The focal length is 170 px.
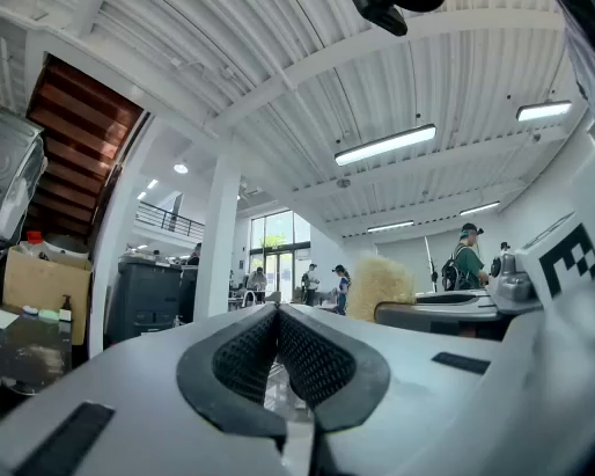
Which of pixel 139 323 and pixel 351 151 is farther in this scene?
pixel 351 151

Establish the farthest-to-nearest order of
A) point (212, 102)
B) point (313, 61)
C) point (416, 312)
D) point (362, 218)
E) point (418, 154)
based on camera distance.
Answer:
point (362, 218) > point (418, 154) > point (212, 102) > point (313, 61) > point (416, 312)

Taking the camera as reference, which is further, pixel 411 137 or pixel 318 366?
pixel 411 137

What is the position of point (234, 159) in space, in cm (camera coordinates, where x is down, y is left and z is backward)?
(-103.8, 81.8, -206.0)

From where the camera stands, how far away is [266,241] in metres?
4.946

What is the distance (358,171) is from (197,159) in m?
2.899

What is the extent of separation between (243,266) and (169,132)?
3755 millimetres

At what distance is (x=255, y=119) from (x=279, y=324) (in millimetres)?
2392

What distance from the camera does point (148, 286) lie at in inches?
48.56

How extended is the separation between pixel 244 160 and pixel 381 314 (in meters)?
2.554

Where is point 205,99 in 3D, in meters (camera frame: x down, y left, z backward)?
(-1.585, 1.016, -1.461)

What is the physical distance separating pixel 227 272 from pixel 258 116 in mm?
1896

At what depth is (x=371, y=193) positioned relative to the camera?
12.414 feet

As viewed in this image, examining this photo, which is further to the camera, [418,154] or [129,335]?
[418,154]

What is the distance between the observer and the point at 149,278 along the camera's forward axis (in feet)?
4.116

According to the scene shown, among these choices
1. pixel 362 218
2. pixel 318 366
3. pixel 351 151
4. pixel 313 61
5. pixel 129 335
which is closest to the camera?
pixel 318 366

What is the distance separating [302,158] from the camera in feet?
8.694

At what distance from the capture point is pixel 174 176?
274.2 cm

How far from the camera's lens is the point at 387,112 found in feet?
5.935

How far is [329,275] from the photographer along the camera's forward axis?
4823 mm

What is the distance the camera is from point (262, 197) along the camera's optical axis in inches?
164.86

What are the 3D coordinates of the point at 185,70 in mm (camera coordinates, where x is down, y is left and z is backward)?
(-1694, 1083, -1077)

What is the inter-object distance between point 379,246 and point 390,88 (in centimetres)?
471.3
